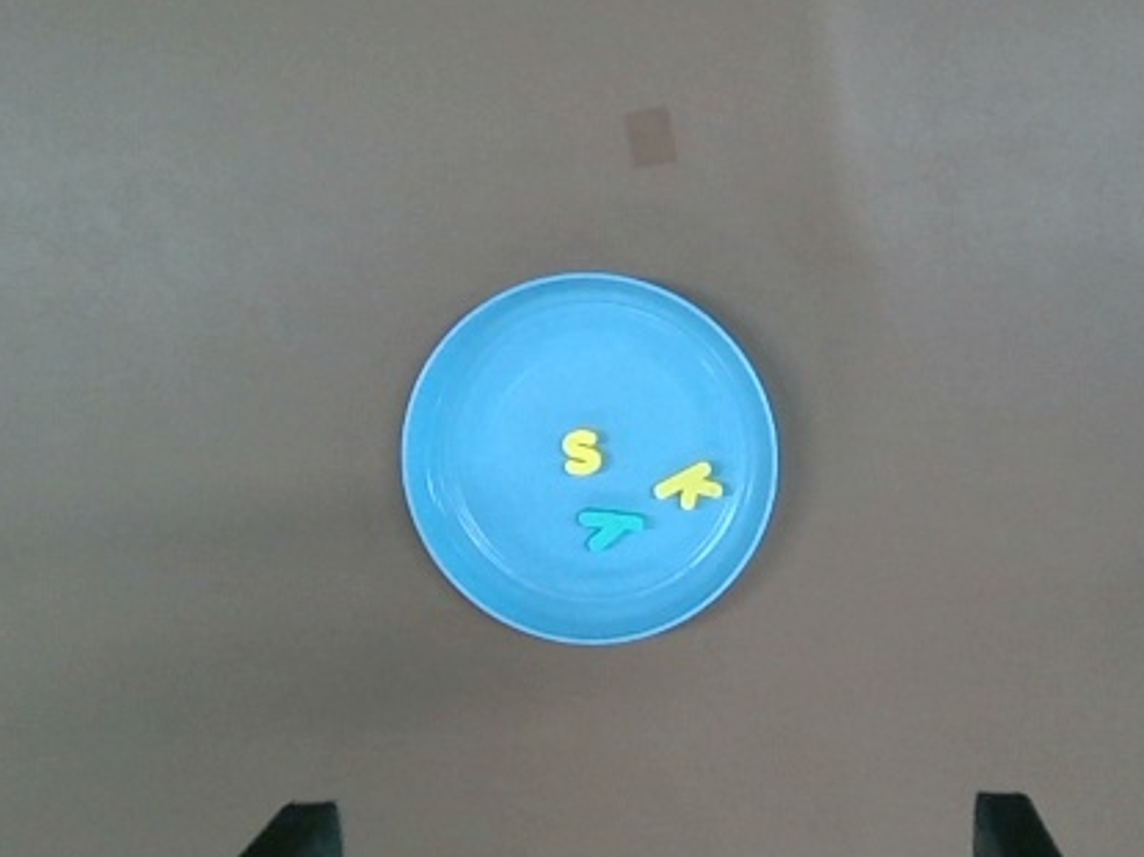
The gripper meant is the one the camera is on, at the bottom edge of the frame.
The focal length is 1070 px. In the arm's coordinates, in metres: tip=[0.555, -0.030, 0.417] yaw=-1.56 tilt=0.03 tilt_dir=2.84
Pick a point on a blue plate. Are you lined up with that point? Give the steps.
Blue plate: pixel (572, 409)
Where the gripper would land: (720, 436)
Gap right in the image: about -0.080 m
Gap up in the image: about 0.017 m
Image right, in the arm's axes = (cos(yaw), sin(yaw)) = (cos(-1.56), sin(-1.56)) = (0.011, -1.000)
Image up, in the arm's axes = (-sin(yaw), cos(yaw)) = (1.000, 0.011)
Move = gap right * image right + gap up * image up = -0.080 * (0.011, -1.000) + 0.017 * (1.000, 0.011) = (0.016, 0.080) m
New position = tip + move = (0.555, -0.030) + (0.016, 0.080) = (0.571, 0.050) m
Length of the move = sqrt(0.016^2 + 0.080^2) = 0.082 m
Lined up (within 0.02 m)? 0.082 >= 0.02, so no
